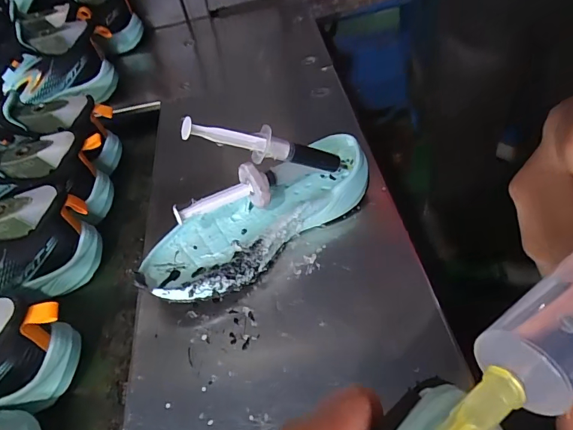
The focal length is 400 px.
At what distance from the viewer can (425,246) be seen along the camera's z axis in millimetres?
1249

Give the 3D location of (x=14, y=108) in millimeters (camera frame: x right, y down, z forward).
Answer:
(-306, -120, 441)

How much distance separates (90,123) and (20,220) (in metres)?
0.163

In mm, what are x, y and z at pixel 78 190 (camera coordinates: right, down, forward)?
(-223, -26, 422)

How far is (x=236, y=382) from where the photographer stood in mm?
285

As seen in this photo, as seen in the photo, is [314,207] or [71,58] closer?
[314,207]

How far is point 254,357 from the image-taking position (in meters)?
0.296

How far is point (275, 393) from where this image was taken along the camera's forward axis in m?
0.278

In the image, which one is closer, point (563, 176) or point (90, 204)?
point (563, 176)

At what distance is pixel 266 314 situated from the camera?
1.039ft

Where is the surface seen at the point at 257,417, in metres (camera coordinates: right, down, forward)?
(-0.020, 0.135, 0.268)

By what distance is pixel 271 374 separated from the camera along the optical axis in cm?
28.7

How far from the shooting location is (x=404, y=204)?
1.304 metres

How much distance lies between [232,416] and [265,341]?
5.6 cm

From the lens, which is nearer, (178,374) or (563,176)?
(563,176)

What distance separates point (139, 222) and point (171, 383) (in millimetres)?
219

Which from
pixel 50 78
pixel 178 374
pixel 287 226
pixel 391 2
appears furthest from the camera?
pixel 391 2

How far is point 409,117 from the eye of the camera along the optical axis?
4.858 feet

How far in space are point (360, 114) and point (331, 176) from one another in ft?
3.611

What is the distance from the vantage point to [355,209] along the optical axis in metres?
0.376

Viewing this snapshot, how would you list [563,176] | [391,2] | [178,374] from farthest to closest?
[391,2] > [178,374] > [563,176]

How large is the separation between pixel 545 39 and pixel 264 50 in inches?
17.95

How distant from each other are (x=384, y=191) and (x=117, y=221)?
295 mm
